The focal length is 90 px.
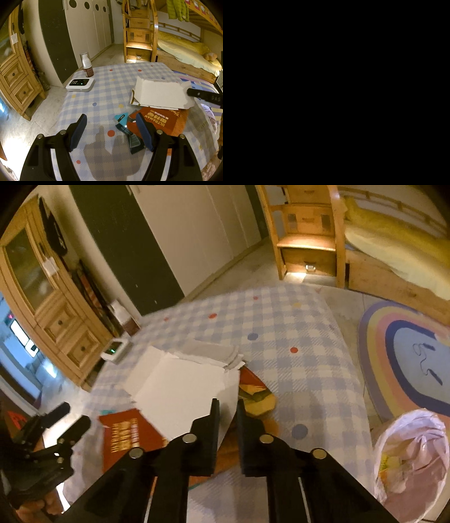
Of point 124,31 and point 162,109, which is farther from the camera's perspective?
point 124,31

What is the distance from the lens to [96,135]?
6.24 inches

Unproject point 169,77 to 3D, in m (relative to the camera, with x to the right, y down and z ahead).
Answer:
(0.226, -0.062, 0.272)

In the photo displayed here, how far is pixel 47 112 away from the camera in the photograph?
73.1 centimetres

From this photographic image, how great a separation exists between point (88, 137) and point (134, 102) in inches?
5.05

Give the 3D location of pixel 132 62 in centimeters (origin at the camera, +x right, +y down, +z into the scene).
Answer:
(34.6, -51.8, 131.0)

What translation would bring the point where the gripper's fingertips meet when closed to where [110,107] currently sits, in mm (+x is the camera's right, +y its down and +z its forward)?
(-1, -1, 75)

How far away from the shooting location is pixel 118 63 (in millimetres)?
1307

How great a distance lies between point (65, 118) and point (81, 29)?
1.332 meters

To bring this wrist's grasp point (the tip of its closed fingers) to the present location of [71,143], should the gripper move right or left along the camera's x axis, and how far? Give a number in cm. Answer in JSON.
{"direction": "left", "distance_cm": 3.6}

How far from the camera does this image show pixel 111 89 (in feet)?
0.833

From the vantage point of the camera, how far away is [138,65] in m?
0.353

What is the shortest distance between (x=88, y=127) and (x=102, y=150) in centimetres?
5.9

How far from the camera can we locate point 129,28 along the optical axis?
1.150m

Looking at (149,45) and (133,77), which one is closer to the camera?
(133,77)

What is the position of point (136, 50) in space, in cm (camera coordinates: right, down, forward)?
(40.7, -69.2, 121.4)

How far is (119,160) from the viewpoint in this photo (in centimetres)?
11.9

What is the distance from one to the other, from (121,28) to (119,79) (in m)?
2.558

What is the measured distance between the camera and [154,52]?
1.023m

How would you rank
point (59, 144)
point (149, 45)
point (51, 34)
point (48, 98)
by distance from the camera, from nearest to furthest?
point (59, 144) < point (51, 34) < point (48, 98) < point (149, 45)

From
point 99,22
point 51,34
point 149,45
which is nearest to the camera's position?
point 51,34

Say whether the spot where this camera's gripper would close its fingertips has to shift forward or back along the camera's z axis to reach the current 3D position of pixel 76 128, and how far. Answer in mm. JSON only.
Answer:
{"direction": "back", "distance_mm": 50}

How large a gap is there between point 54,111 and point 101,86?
2.481 feet

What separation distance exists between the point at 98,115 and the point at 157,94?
0.149 m

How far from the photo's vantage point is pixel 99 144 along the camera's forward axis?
14.4 centimetres

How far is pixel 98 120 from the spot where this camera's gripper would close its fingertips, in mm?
65

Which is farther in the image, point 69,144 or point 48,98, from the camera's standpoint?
point 48,98
